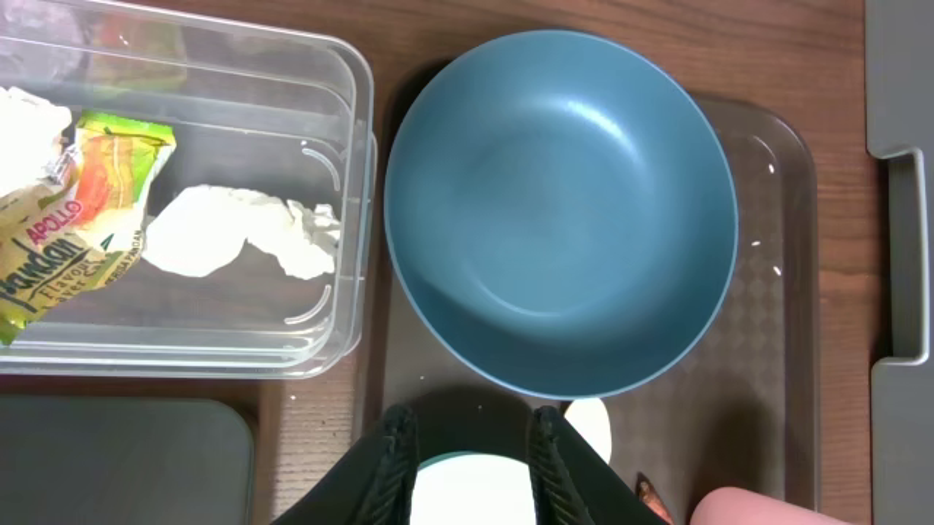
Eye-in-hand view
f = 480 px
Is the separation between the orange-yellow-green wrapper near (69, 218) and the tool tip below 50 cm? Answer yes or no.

yes

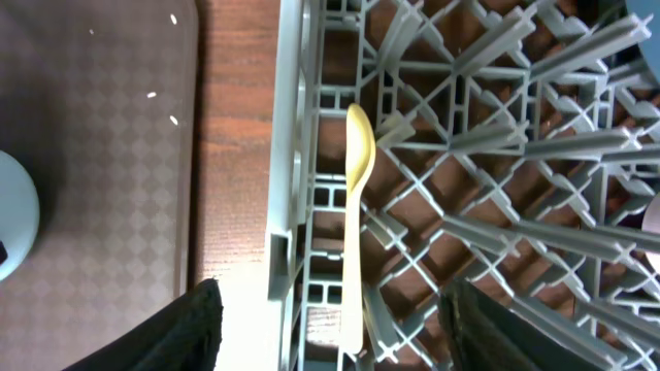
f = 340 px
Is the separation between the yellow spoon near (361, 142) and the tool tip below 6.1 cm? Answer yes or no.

no

